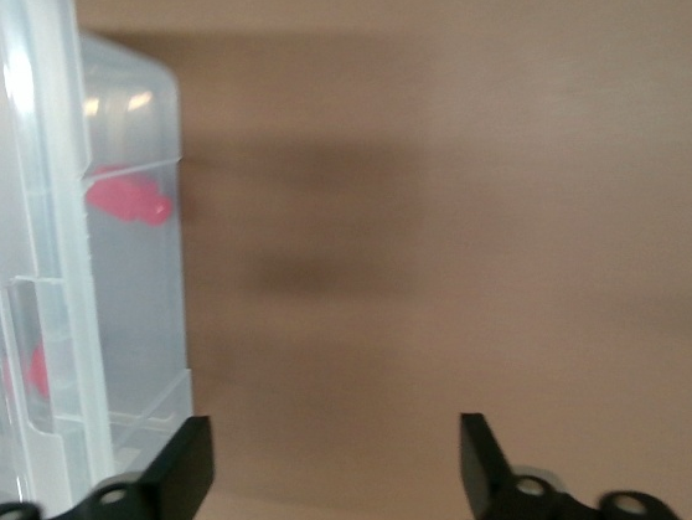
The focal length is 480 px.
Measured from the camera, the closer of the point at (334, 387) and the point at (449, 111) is the point at (449, 111).
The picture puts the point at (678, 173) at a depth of 0.34 m.
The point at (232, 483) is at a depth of 0.48 m.
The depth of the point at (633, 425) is 0.39 m.
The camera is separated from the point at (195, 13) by 0.37 m.
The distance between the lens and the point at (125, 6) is 0.38 m.
